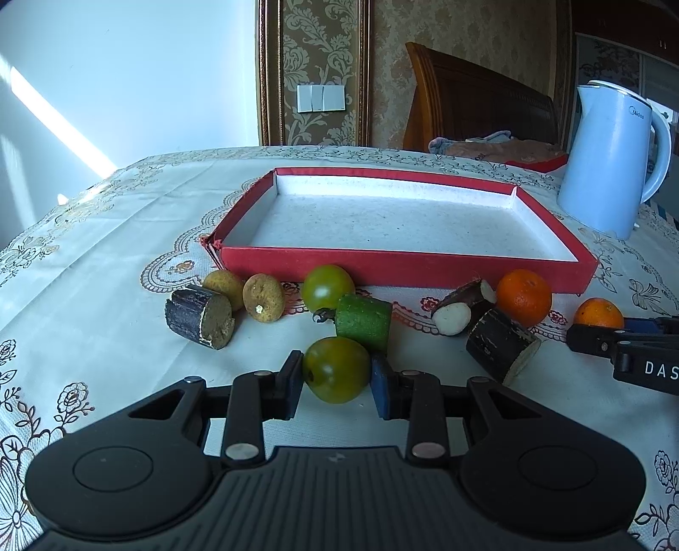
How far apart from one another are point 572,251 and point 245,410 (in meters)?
0.31

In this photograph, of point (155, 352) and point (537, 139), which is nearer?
point (155, 352)

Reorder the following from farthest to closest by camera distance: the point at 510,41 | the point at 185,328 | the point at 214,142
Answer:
the point at 510,41
the point at 214,142
the point at 185,328

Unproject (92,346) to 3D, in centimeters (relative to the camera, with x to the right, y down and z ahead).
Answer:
(-17.1, 4.5, 17.1)

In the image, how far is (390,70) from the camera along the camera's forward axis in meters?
1.03

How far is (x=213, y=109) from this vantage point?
774mm

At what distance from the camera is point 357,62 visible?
89.2 cm

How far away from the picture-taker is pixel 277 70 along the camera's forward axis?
0.76 m

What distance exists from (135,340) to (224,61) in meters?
0.87

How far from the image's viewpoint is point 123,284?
0.23 metres

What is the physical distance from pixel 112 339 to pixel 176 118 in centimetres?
81.2

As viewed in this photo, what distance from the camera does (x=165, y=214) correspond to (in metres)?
0.35

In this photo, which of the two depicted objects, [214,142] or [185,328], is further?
[214,142]

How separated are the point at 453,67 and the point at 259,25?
0.89 meters

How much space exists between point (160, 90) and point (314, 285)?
85.5cm

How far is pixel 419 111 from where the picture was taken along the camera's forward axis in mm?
1104

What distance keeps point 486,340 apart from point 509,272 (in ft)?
0.24

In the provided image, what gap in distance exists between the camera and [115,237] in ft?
0.99

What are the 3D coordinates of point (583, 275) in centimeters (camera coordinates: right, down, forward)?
(21.5, -0.5, 21.3)

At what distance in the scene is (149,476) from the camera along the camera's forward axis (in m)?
0.05

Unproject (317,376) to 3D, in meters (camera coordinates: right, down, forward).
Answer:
(-0.008, 0.042, 0.138)

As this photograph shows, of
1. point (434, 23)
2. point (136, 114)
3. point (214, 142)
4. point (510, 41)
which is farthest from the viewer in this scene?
point (510, 41)
